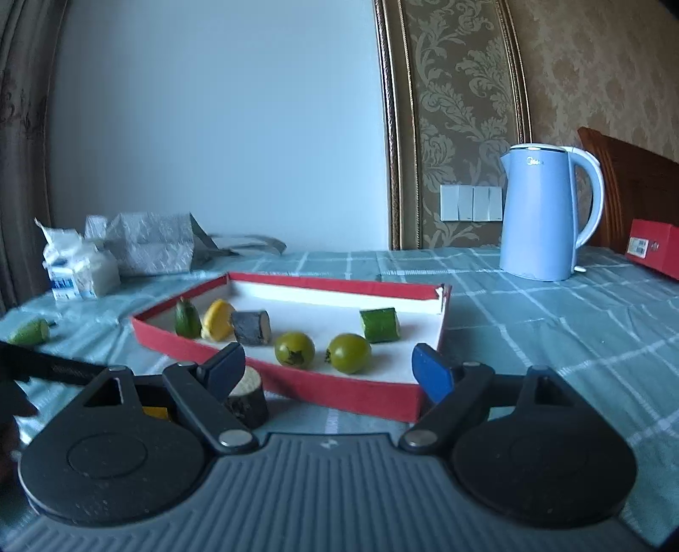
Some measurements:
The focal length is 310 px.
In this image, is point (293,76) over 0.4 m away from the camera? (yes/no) yes
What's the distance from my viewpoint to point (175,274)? Approximately 0.585 m.
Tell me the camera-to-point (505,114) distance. Approximately 0.665 m.
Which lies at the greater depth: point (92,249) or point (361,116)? Point (361,116) is the more distant one.
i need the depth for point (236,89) About 0.745 m.
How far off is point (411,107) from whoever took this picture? The camera is 0.674 m from point (411,107).
